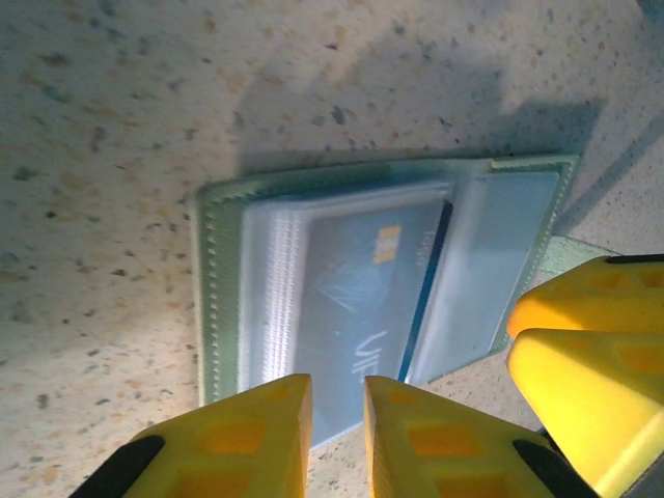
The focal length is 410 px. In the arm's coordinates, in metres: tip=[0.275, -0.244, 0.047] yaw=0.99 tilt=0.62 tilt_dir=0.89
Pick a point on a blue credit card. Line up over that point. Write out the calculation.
Blue credit card: pixel (353, 281)
Spot straight below the gripper: (286, 338)
Offset right in the picture ≈ 0.022 m
Offset up in the picture ≈ 0.011 m
Picture right, in the arm's axes = (cos(yaw), sin(yaw)) = (cos(0.99), sin(0.99)) = (0.549, 0.836)
Picture up, in the arm's axes = (-sin(yaw), cos(yaw)) = (-0.836, 0.549)
Move = offset right * picture right + offset up * picture up = 0.022 * (0.549, 0.836) + 0.011 * (-0.836, 0.549) = (0.003, 0.024) m
Target = tip + move = (0.275, -0.244) + (0.003, 0.024) = (0.278, -0.220) m
Distance to move = sqrt(0.003^2 + 0.024^2) = 0.024 m
Already lined up (within 0.02 m)? 0.024 >= 0.02, so no
